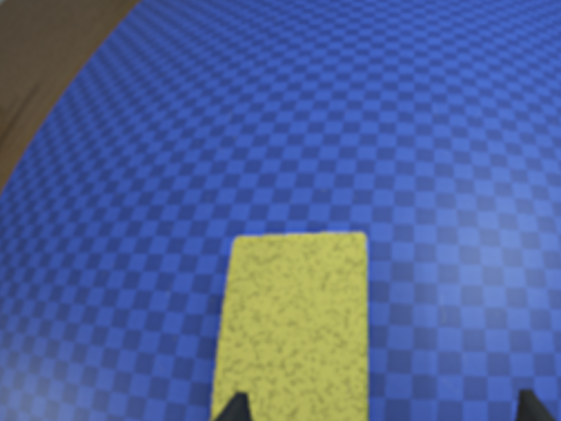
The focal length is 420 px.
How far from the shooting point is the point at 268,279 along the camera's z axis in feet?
0.68

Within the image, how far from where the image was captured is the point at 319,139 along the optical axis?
29.9cm

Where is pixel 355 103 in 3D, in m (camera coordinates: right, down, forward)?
(0.054, -0.083, 0.317)

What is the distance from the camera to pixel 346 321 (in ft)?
0.61

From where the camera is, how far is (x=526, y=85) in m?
0.30

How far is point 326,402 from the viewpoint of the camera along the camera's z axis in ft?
0.54

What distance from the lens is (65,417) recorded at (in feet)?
0.70

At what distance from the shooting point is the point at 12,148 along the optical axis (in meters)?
1.72

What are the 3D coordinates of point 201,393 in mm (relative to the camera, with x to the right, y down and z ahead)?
(-45, 94, 207)

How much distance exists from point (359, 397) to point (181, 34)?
431 mm

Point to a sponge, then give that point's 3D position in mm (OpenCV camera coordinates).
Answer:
(297, 344), at (7, 60, 184)

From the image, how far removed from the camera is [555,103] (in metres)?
0.29

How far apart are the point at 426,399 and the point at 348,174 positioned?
5.93 inches

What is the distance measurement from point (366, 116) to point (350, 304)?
16.5cm
